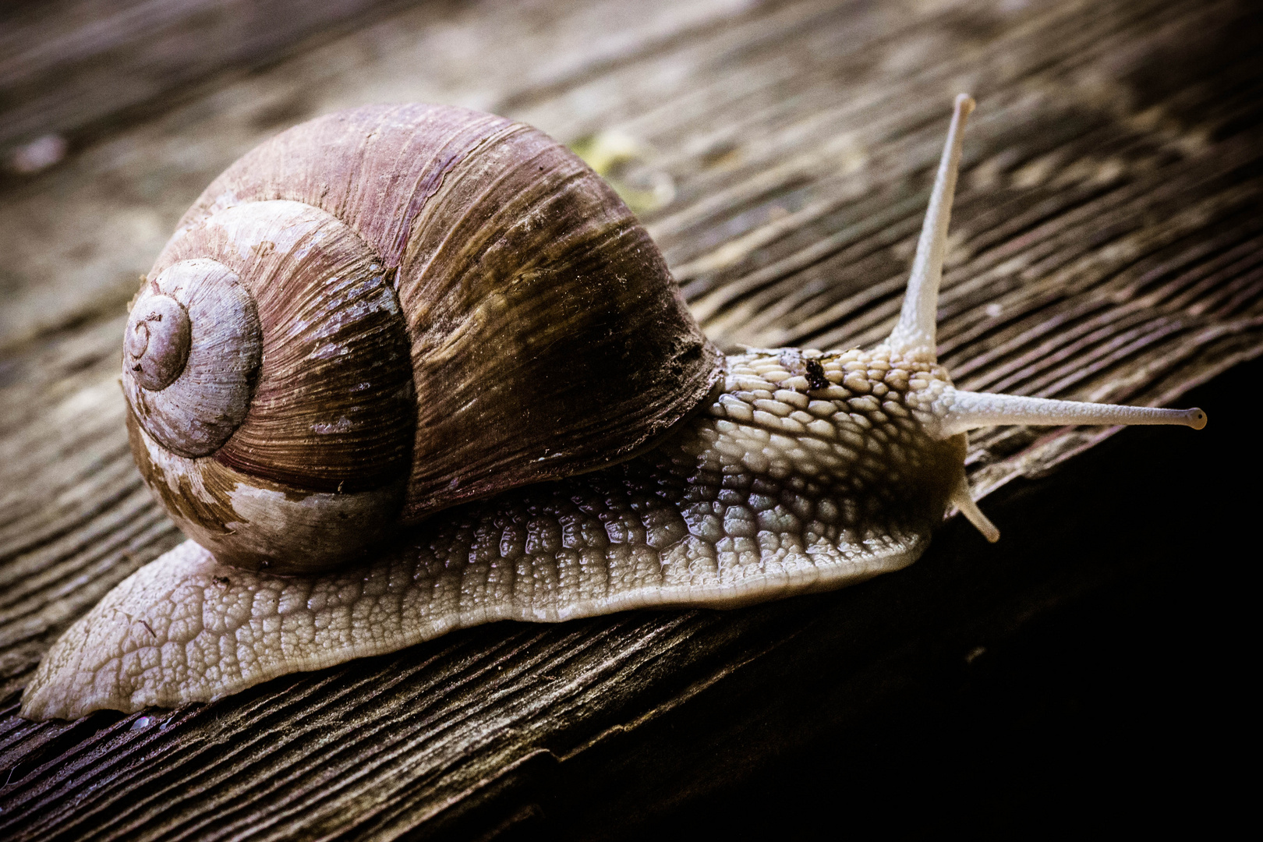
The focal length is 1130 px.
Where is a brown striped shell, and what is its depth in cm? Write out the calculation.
Location: (395, 332)
Edge pixels: (128, 398), (663, 267)
Span in pixels = √((663 - 128)² + (398 - 267)²) = 551 px
Real span ≈ 3.6 cm
Distance = focal length · real span / span in pixels = 1130 · 3.6 / 551 = 7.4 cm
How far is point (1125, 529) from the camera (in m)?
0.080
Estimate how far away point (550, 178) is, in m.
0.075
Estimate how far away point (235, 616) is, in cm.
7.6
